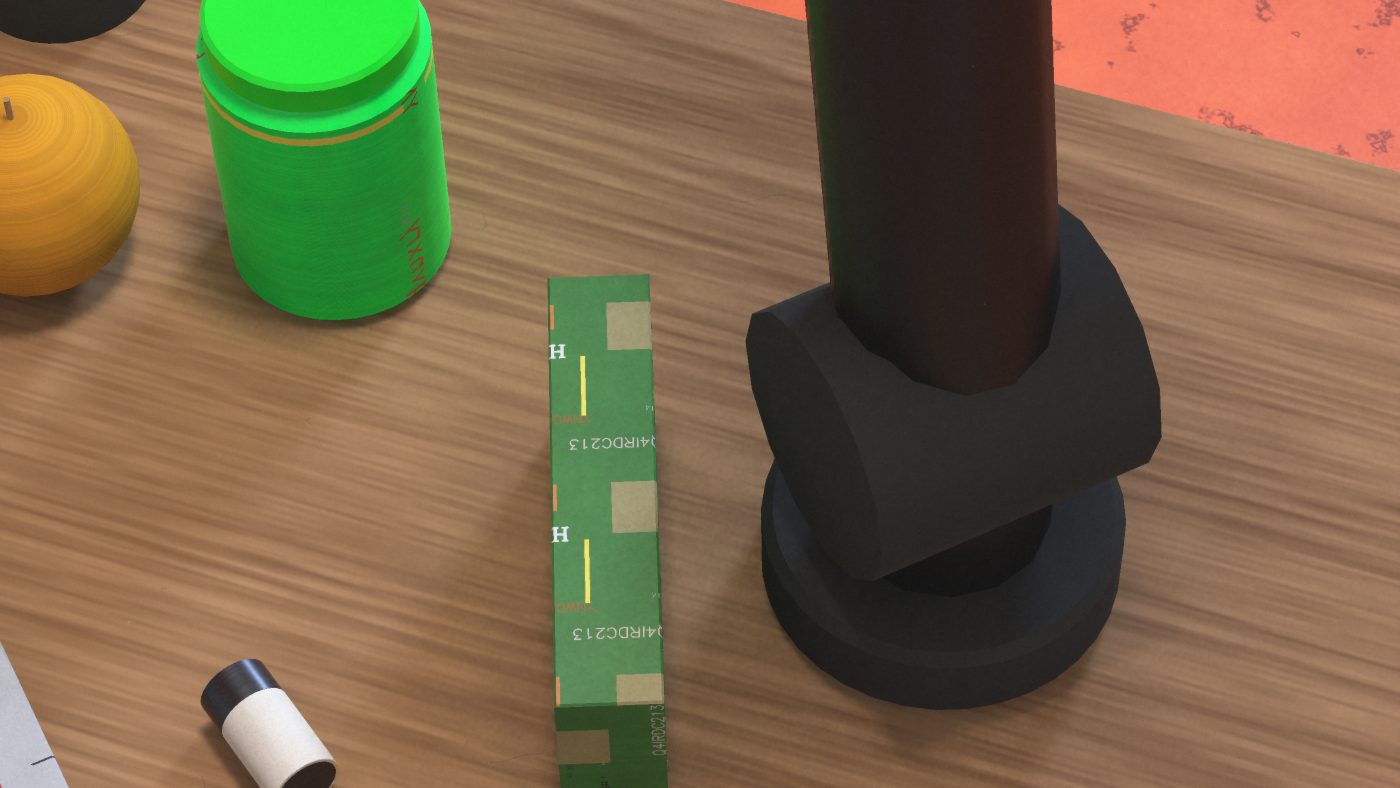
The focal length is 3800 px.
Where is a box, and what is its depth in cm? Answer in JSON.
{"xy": [605, 535], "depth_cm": 126.8}
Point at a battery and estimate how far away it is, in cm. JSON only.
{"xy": [266, 729], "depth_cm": 129.9}
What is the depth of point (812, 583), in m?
1.321
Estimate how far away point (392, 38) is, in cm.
134.1
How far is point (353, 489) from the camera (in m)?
1.390
